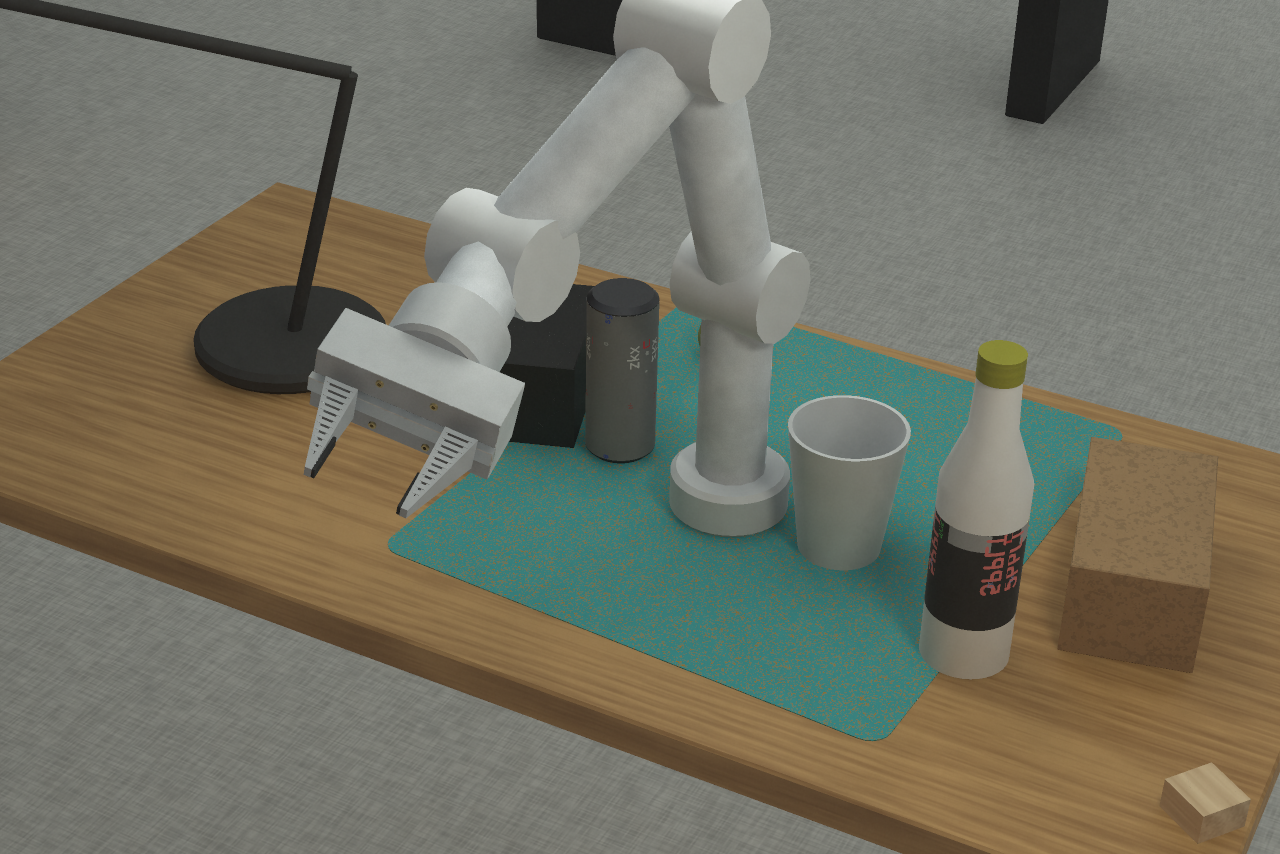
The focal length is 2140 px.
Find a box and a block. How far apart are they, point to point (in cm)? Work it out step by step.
Box: at (1141, 555), depth ≈ 140.4 cm
Block: at (1204, 802), depth ≈ 127.6 cm
Gap across the image ≈ 14.0 cm
Depth gap = 140.4 - 127.6 = 12.8 cm
Total distance = sqrt(gap across the image^2 + depth gap^2) = sqrt(14.0^2 + 12.8^2) = 19.0 cm
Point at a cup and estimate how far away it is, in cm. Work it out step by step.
Pixel: (845, 488)
Opposite edges: (849, 396), (849, 569)
Apparent size = 569 - 396 = 173 px
Actual size ≈ 12.2 cm
Depth = focal length * actual size / apparent size = 2140 * 12.2 / 173 = 150.9 cm
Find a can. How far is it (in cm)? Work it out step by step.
Pixel: (621, 369)
Opposite edges: (618, 462), (623, 278)
Apparent size = sqrt((623 - 618)^2 + (462 - 278)^2) = 184 px
Actual size ≈ 14.0 cm
Depth = focal length * actual size / apparent size = 2140 * 14.0 / 184 = 162.8 cm
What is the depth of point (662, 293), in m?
1.834
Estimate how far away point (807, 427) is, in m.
1.503
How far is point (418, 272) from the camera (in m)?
1.857
